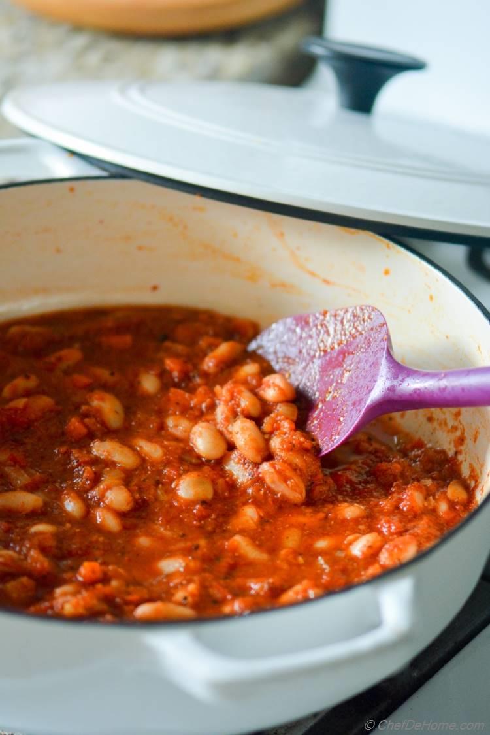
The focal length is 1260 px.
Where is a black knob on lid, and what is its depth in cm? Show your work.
Pixel: (360, 68)
Endpoints: (301, 48), (423, 68)
Apparent size = sqrt((423 - 301)^2 + (68 - 48)^2) = 124 px
Actual size: about 4.9 cm
Distance from the camera = focal length * actual size / apparent size = 1260 * 4.9 / 124 = 49.8 cm
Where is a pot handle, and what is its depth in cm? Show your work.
Pixel: (241, 671)
Endpoints: (166, 674), (413, 617)
Apparent size = sqrt((413 - 166)^2 + (674 - 617)^2) = 253 px
Actual size: about 6.1 cm
Distance from the camera = focal length * actual size / apparent size = 1260 * 6.1 / 253 = 30.4 cm
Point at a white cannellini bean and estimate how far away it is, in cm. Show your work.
Pixel: (163, 611)
Endpoints: (134, 611), (195, 613)
Apparent size = sqrt((195 - 134)^2 + (613 - 611)^2) = 61 px
Actual size: about 1.7 cm
Distance from the camera = focal length * actual size / apparent size = 1260 * 1.7 / 61 = 35.1 cm
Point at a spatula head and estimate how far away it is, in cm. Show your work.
Pixel: (331, 366)
Endpoints: (315, 313), (352, 432)
Apparent size = sqrt((352 - 315)^2 + (432 - 313)^2) = 125 px
Actual size: about 4.6 cm
Distance from the camera = focal length * actual size / apparent size = 1260 * 4.6 / 125 = 46.4 cm
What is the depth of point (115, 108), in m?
0.500
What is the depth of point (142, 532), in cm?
40.6
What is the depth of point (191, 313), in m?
0.535
